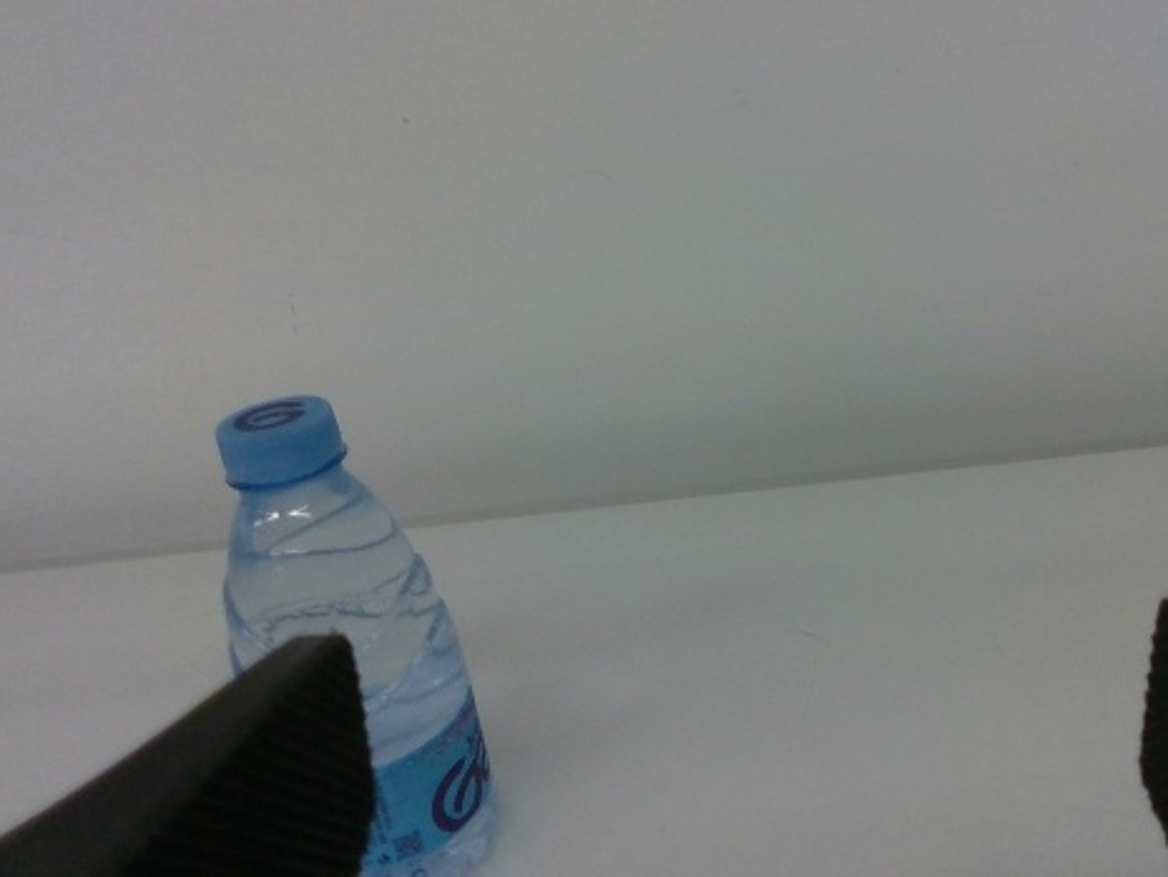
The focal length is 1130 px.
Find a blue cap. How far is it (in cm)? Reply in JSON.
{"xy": [277, 438], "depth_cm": 32.7}
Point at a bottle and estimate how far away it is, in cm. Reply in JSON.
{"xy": [327, 574], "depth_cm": 32.6}
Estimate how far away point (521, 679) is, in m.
0.47
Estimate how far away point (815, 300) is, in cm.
63.8
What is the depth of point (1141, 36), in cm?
58.8
